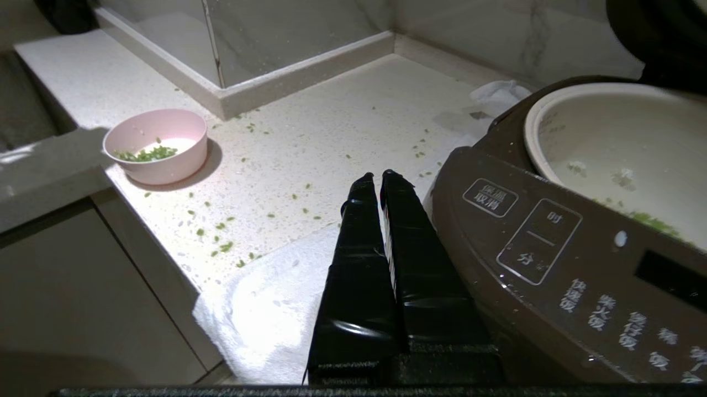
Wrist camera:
(1) Is point (181, 145) less than 31 cm out from the lens?
Solution: No
(2) Compare point (243, 253) with point (240, 184): which one is closer to the camera?
Solution: point (243, 253)
(3) Which would the camera see as farther away: point (75, 33) or point (631, 182)?
Solution: point (75, 33)
